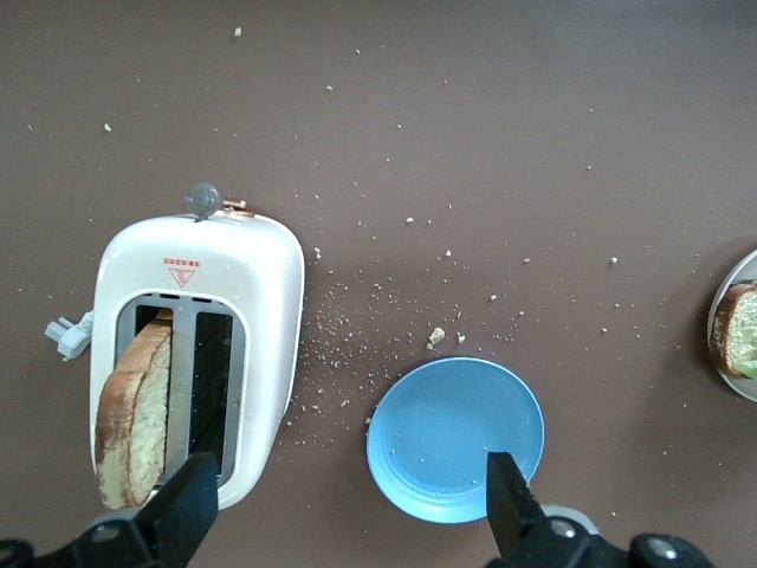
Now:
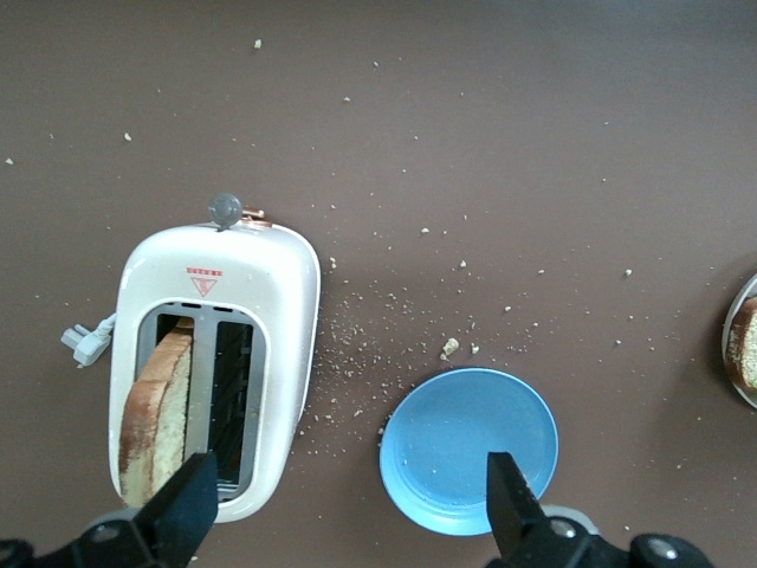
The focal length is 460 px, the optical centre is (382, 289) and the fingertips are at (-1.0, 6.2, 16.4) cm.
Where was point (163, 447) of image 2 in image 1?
[142, 438]
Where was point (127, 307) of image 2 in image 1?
[104, 298]
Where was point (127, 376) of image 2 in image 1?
[106, 368]
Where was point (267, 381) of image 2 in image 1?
[248, 371]
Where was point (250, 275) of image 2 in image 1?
[227, 265]
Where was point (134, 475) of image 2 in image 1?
[110, 465]
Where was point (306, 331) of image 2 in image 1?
[290, 322]
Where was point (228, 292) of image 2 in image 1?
[207, 283]
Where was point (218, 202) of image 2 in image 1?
[195, 193]
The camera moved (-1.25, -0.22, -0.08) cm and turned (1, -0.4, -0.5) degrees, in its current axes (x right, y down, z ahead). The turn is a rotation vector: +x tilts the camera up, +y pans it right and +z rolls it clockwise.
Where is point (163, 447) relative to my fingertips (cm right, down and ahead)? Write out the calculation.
In image 1: (142, 438)
Lens distortion: small
Without the rotation = (142, 438) rotated by (-1, 0.4, 0.5) degrees = (143, 444)
Disparity in x = 143 - 163 = -20 px
Pixels from centre = 143 - 382 = -239 px
Depth = (focal length * move right - pixels from centre * move ahead) / disparity = (460 * (-1.25) - (-239) * (-0.08)) / (-20) = (-575 - 19.12) / (-20) = -594.12 / (-20) = 29.7 cm
Right of the camera ~ -14.3 cm
Down from the camera ~ 10.3 cm
From the fingertips = (right, down, depth) - fingertips = (-14.3, 10.3, 29.7) - (-1.0, 6.2, 16.4) = (-13.3, 4.1, 13.3) cm
Between the fingers? no
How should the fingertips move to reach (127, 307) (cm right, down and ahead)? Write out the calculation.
In image 1: (104, 298)
Lens distortion: small
Without the rotation = (104, 298) rotated by (-1, 0.4, 0.5) degrees = (108, 304)
Disparity in x = 108 - 127 = -19 px
Pixels from centre = 108 - 382 = -274 px
Depth = (focal length * move right - pixels from centre * move ahead) / disparity = (460 * (-1.25) - (-274) * (-0.08)) / (-19) = (-575 - 21.92) / (-19) = -596.92 / (-19) = 31.4 cm
Right of the camera ~ -17.6 cm
Down from the camera ~ 1.2 cm
From the fingertips = (right, down, depth) - fingertips = (-17.6, 1.2, 31.4) - (-1.0, 6.2, 16.4) = (-16.6, -5.0, 15.0) cm
Between the fingers? no
